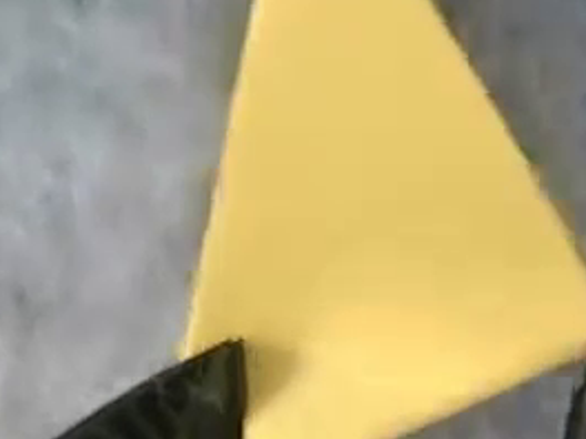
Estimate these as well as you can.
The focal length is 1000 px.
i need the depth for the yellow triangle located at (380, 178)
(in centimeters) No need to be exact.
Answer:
11 centimeters
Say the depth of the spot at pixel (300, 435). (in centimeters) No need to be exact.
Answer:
12 centimeters
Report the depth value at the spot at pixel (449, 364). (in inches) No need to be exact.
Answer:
5 inches
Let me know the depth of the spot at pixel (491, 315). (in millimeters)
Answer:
115 millimeters
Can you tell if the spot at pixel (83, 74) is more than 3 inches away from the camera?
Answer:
yes
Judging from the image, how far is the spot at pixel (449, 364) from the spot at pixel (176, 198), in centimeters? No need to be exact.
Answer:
4 centimeters
